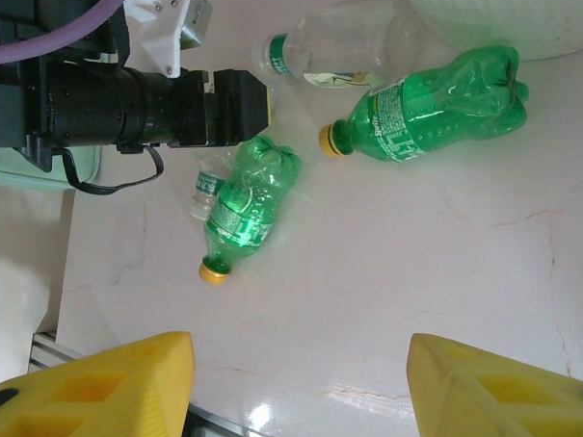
1. depth of the bin at <509, 18>
roughly 22.9 cm
2. depth of point <136, 126>
roughly 27.6 cm
3. Which one's nearer, point <375, 28> or point <196, 327>?
point <375, 28>
4. Estimate the camera's range to point <541, 48>.
roughly 25.8 cm
5. How far into the scene is point <380, 36>, counting from the camera?
roughly 28.6 cm
